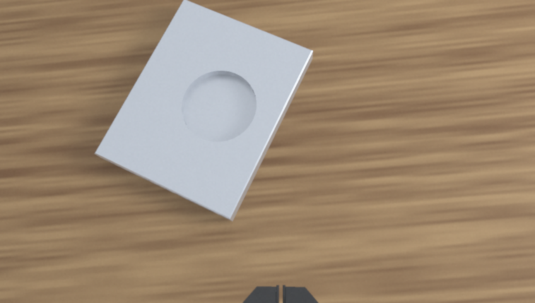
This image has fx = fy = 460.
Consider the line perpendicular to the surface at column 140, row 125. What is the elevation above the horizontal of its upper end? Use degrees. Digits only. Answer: 90
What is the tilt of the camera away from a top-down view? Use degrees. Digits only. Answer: 15
